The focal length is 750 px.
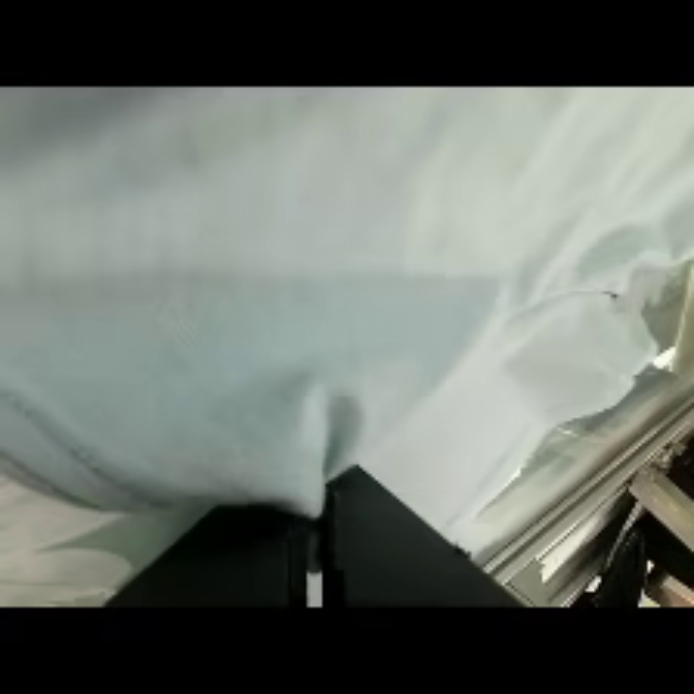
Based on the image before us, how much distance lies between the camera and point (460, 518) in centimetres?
33.3

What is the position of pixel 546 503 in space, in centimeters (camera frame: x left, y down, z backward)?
(-12.8, 8.3, -42.5)

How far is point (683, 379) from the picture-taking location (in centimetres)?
51.8

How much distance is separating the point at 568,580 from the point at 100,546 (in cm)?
47.3

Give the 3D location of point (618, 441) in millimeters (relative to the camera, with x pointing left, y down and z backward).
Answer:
(-190, 53, -479)

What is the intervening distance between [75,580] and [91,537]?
14mm

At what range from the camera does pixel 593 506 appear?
452 millimetres

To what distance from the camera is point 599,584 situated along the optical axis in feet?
1.92

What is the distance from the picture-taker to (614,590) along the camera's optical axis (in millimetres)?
575

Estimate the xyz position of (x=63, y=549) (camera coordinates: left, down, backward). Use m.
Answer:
(0.057, 0.042, -0.163)

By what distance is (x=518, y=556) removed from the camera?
0.40 m

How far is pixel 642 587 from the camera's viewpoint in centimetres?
57.0

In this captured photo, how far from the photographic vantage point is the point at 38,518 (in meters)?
0.15

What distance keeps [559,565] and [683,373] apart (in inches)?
6.25

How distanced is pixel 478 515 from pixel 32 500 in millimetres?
247

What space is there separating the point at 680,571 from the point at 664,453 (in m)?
0.10

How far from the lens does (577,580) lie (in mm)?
569

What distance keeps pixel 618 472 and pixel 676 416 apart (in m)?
0.10
